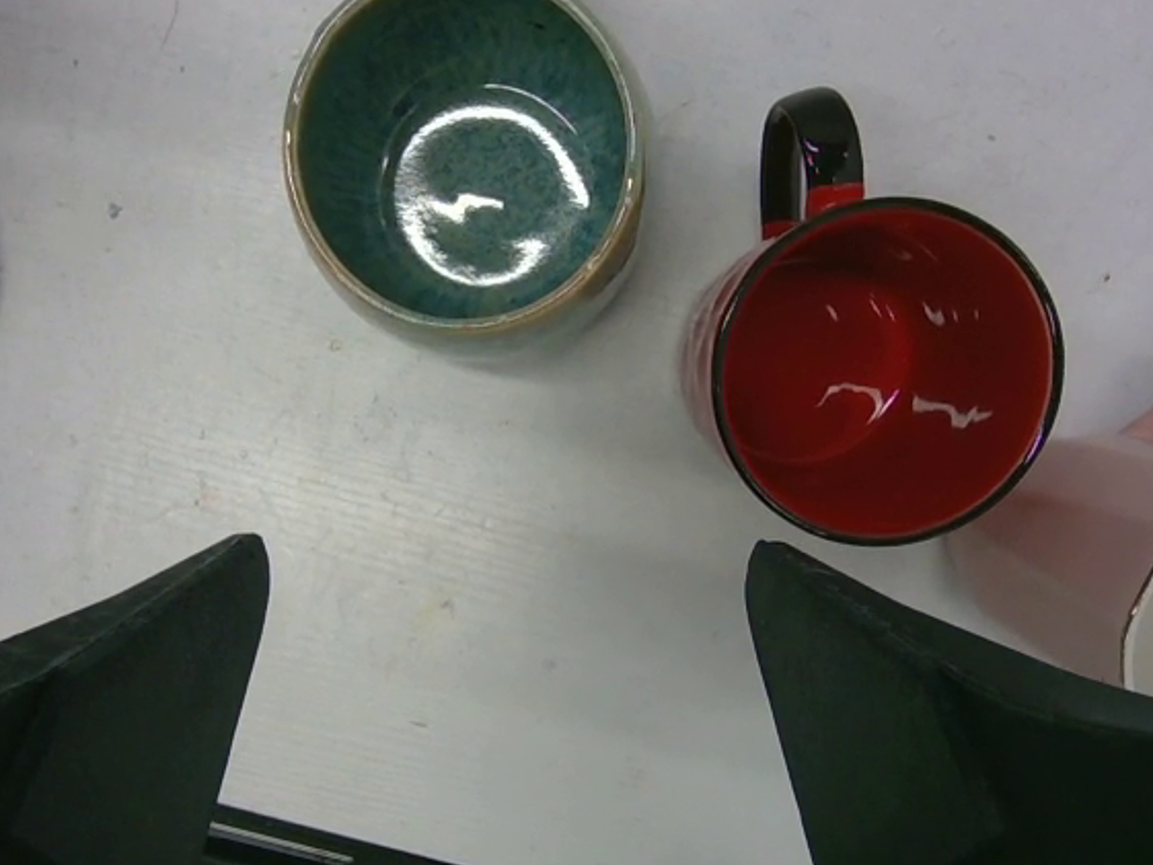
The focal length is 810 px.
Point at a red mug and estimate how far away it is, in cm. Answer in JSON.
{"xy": [876, 360], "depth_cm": 27.9}
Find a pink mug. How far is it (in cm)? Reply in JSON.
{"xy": [1075, 561], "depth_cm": 20.8}
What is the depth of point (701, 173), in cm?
27.8
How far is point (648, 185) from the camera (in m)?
0.280
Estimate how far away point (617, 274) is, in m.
0.224
